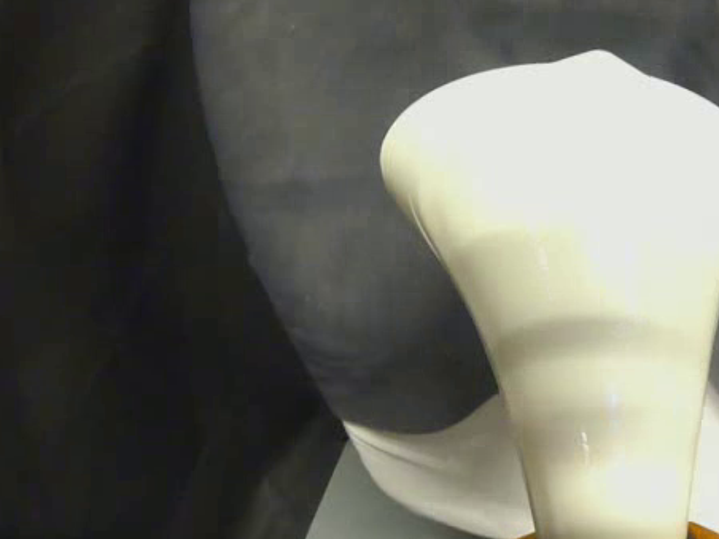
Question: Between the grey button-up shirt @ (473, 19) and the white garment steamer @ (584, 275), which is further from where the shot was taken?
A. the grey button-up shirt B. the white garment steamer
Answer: A

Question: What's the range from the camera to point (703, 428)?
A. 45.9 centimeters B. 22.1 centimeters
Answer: B

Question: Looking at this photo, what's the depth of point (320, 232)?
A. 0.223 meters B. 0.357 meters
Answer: A

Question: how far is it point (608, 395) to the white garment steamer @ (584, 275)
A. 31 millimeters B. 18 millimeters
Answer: A

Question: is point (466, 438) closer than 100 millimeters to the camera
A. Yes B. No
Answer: B

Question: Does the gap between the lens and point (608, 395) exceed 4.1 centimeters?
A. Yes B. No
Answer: A

